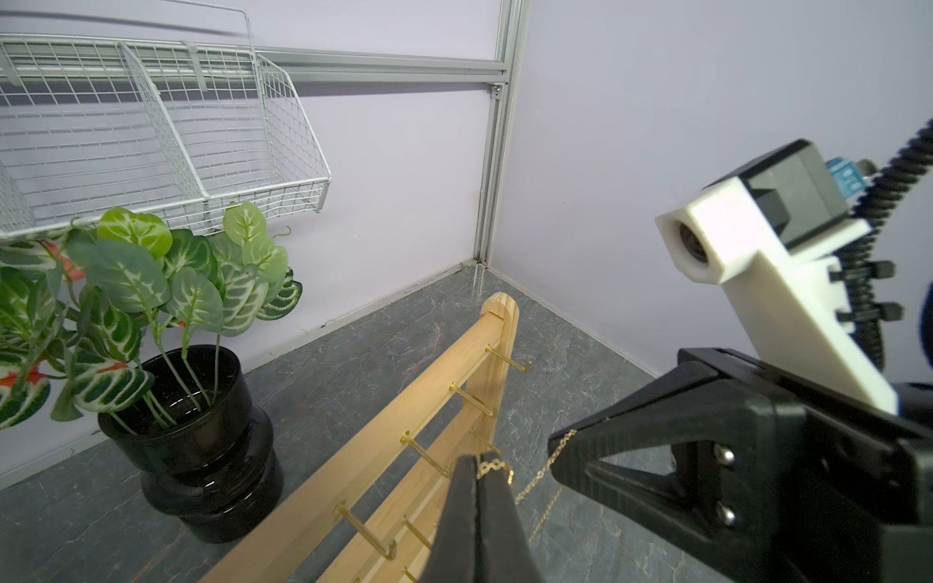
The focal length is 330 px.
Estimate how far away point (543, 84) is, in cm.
64.0
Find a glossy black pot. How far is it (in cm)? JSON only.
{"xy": [209, 464], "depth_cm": 29.6}
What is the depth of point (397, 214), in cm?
64.1
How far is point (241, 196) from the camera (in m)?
0.289
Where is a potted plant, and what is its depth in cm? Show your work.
Pixel: (173, 405)
Opposite edges: (150, 214), (150, 503)
Size in pixels = 503 − 214 = 289 px
Actual size ≈ 23.4 cm
Distance from the camera = focal length × actual size / size in pixels = 330 × 23.4 / 289 = 26.7 cm
